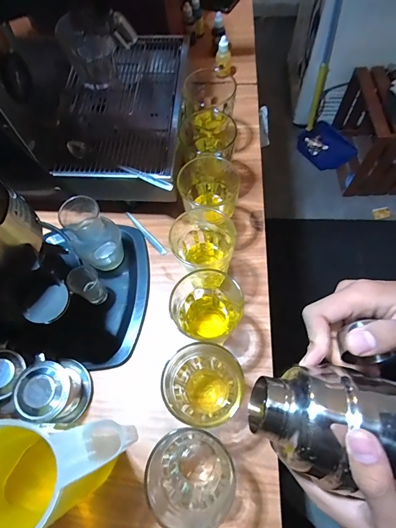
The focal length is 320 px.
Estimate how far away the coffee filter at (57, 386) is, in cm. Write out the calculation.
Endpoints: (11, 394), (93, 393)
Real size ≈ 11.1 cm
Size in the image = √((93 - 11)² + (394 - 393)²) = 82 px
Distance from the camera = focal length · real size / size in the image = 320 · 11.1 / 82 = 43.3 cm
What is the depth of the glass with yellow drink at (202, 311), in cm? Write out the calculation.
Endpoints: (169, 307), (244, 307)
Real size ≈ 10.8 cm
Size in the image = 244 - 169 = 75 px
Distance from the camera = focal length · real size / size in the image = 320 · 10.8 / 75 = 46.1 cm
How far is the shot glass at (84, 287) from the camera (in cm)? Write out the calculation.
Endpoints: (68, 273), (108, 296)
Real size ≈ 7.1 cm
Size in the image = √((108 - 68)² + (296 - 273)²) = 46 px
Distance from the camera = focal length · real size / size in the image = 320 · 7.1 / 46 = 49.4 cm
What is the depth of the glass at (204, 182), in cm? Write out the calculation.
Endpoints: (176, 185), (240, 185)
Real size ≈ 10.7 cm
Size in the image = 240 - 176 = 64 px
Distance from the camera = focal length · real size / size in the image = 320 · 10.7 / 64 = 53.5 cm
